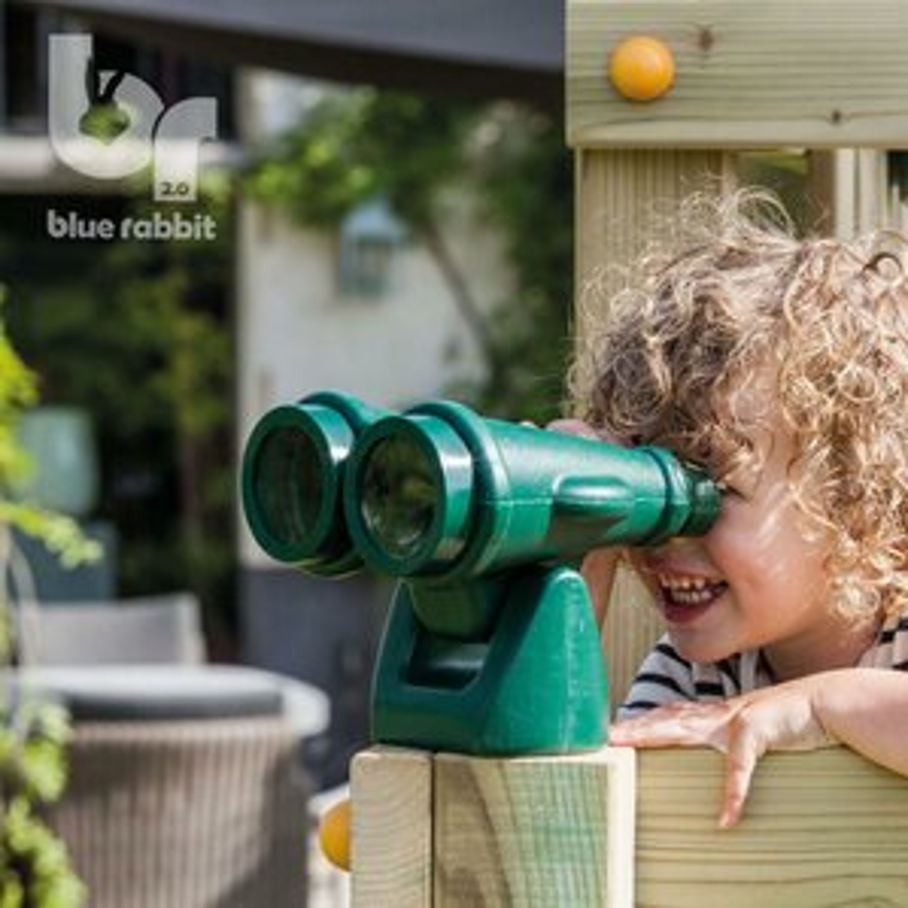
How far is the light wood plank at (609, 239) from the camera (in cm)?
208.6
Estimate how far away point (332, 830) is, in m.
1.726
